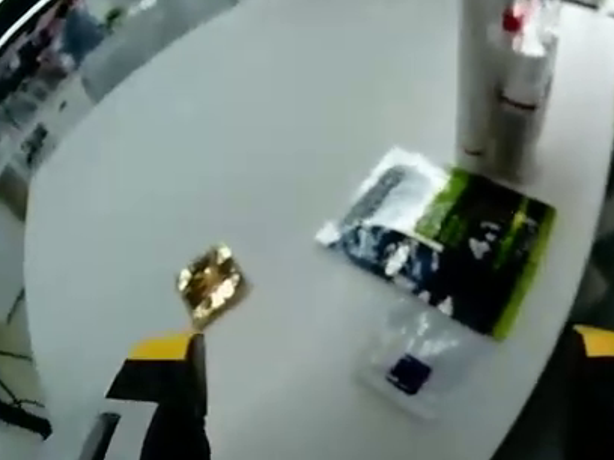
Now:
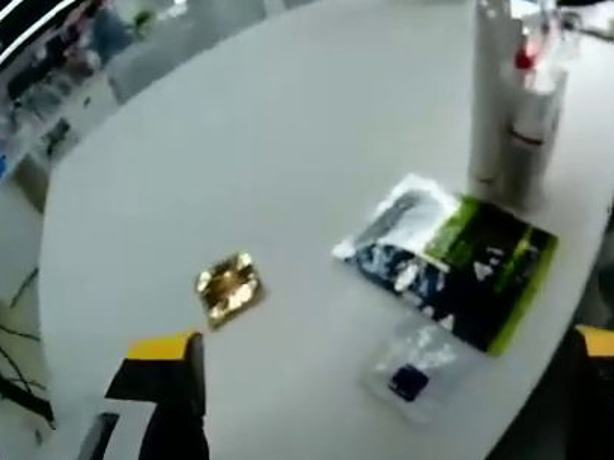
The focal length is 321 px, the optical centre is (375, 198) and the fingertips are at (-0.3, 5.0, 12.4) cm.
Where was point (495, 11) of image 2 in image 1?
out of view
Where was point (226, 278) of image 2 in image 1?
[207, 275]
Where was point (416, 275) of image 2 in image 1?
[407, 257]
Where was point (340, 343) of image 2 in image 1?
[332, 336]
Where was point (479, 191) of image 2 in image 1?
[469, 164]
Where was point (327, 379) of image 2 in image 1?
[321, 376]
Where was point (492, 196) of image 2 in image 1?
[483, 168]
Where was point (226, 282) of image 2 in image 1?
[207, 279]
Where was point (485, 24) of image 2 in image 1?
out of view
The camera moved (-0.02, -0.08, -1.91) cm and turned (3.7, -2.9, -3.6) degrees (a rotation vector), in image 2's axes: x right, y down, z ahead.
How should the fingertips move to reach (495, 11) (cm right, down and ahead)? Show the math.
In image 1: out of view, so can't triangulate
Depth by eye: about 16.2 cm
Right of the camera: about 7.4 cm
Down from the camera: about -11.5 cm
From the fingertips = (right, down, depth) - fingertips = (7.4, -11.5, 16.2) - (-0.3, 5.0, 12.4) = (7.7, -16.5, 3.8) cm
Is that point where the fingertips would close? no
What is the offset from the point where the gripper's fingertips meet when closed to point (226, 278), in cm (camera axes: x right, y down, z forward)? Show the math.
In image 1: (207, 275)
Lens distortion: too large to triangulate
Depth by eye: about 26.9 cm
Right of the camera: about -13.9 cm
Down from the camera: about 7.4 cm
From the fingertips = (right, down, depth) - fingertips = (-13.9, 7.4, 26.9) - (-0.3, 5.0, 12.4) = (-13.6, 2.4, 14.5) cm
Is that point where the fingertips would close? no
